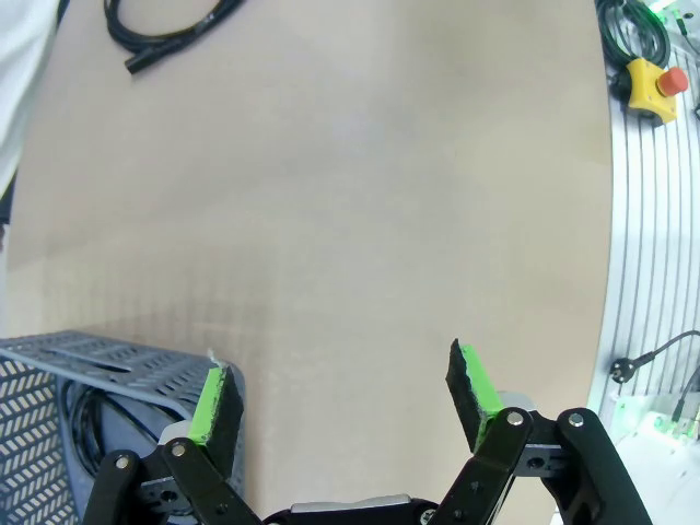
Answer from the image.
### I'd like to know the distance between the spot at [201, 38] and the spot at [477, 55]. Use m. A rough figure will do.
About 0.25 m

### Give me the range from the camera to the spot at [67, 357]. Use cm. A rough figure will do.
About 22 cm

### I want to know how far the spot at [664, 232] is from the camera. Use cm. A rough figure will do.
About 45 cm

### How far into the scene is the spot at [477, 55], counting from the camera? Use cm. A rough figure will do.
About 31 cm

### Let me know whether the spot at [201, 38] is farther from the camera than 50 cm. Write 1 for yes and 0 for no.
0

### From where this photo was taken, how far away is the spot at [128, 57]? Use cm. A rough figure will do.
About 31 cm

